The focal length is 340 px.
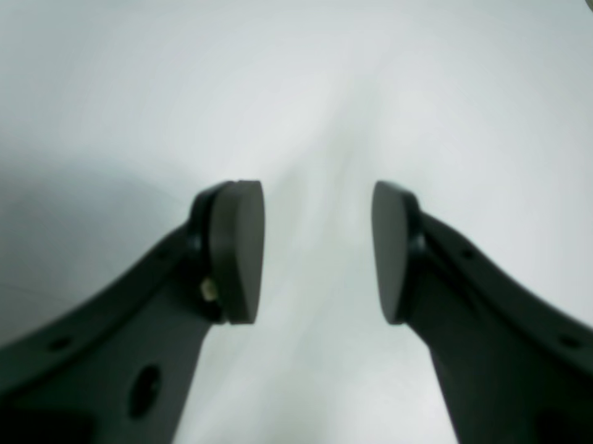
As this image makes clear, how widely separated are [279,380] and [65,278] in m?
0.154

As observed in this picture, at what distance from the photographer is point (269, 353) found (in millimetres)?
232

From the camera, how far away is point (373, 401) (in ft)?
0.764

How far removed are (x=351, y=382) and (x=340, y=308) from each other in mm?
50

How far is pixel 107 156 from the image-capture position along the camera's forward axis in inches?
9.98

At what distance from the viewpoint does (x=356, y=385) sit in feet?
0.770

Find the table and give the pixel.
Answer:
[475,124]

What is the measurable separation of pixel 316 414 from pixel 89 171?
9.09 inches

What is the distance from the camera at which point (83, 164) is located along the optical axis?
24.9 cm

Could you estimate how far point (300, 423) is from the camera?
0.727 ft

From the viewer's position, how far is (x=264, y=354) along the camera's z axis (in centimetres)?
23.1

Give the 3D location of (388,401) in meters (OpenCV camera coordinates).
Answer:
(0.065, 0.127, 0.234)

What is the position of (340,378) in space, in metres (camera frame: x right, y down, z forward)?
(0.031, 0.110, 0.235)

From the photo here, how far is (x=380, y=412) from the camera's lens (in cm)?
23.1
